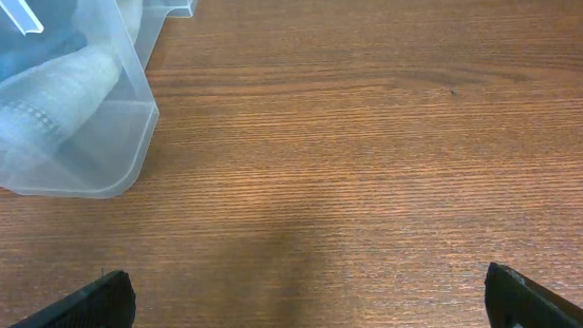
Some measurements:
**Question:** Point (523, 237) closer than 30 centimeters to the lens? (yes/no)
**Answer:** yes

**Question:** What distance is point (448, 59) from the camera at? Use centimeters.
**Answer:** 26.4

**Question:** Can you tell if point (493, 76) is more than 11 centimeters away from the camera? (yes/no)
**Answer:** yes

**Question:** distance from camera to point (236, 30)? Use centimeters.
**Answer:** 28.9

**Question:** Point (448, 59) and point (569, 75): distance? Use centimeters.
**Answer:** 8.9

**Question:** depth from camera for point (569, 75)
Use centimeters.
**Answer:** 25.3

